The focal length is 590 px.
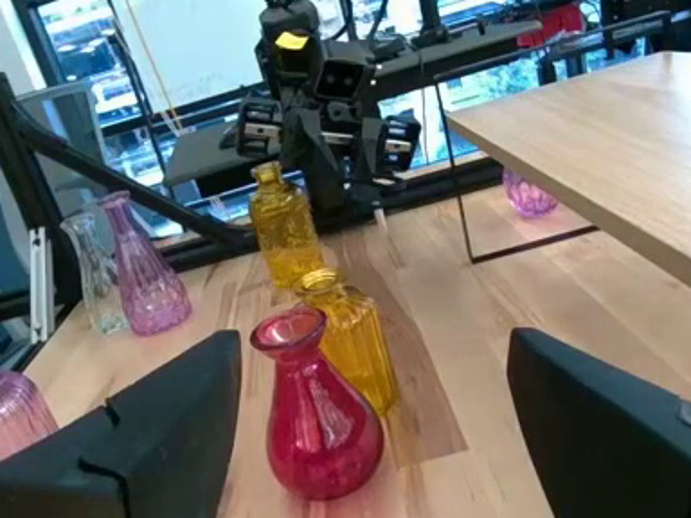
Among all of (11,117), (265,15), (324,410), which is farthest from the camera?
(11,117)

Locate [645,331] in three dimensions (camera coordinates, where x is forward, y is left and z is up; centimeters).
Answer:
(40.3, -20.2, -4.9)

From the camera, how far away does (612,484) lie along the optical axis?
3.01 inches

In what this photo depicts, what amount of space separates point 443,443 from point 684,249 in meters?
0.201

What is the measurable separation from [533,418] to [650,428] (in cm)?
2.9

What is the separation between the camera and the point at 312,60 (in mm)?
578

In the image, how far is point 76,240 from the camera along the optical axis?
630 millimetres

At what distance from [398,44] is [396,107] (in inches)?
4.78

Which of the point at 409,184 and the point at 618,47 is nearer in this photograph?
the point at 409,184

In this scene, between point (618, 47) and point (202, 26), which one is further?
point (202, 26)

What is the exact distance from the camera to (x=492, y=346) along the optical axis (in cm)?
43.5

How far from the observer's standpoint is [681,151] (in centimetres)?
27.9

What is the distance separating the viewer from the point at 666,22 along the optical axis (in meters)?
2.101

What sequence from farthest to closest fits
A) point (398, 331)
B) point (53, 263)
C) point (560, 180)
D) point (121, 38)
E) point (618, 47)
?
1. point (121, 38)
2. point (618, 47)
3. point (53, 263)
4. point (398, 331)
5. point (560, 180)

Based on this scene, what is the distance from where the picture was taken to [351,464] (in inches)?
12.56

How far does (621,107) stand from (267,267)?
0.437 metres

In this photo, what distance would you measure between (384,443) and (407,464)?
0.79 inches

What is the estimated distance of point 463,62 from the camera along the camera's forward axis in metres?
1.131

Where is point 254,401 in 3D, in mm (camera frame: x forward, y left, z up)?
(445, 69, -109)

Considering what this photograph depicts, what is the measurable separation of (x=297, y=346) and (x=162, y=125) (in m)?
3.134

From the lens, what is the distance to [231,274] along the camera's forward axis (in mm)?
710

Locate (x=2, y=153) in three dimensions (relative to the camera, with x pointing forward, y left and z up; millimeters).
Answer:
(688, 414, 127)

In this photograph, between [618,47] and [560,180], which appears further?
[618,47]
